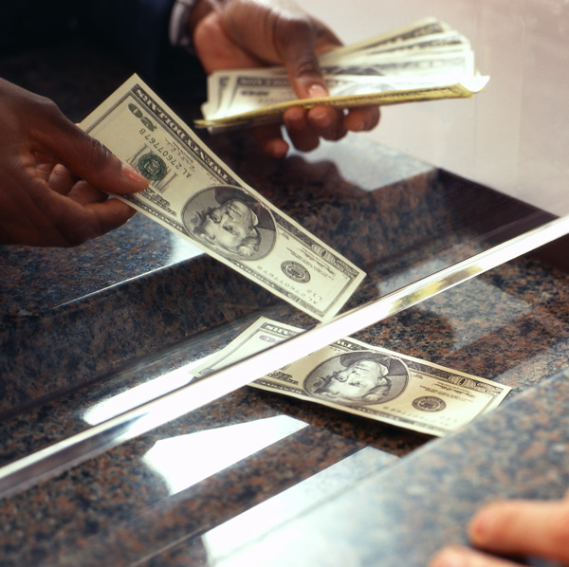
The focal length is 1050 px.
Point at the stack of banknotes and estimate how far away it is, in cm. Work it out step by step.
Pixel: (355, 77)
Endpoints: (204, 105), (471, 54)
Size in pixels = √((471 - 204)² + (105 - 54)²) = 272 px
True size ≈ 14.8 cm
Distance from the camera = focal length × true size / size in pixels = 1050 × 14.8 / 272 = 57.1 cm
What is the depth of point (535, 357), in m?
0.436
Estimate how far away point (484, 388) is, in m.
0.415
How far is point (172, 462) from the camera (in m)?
0.389
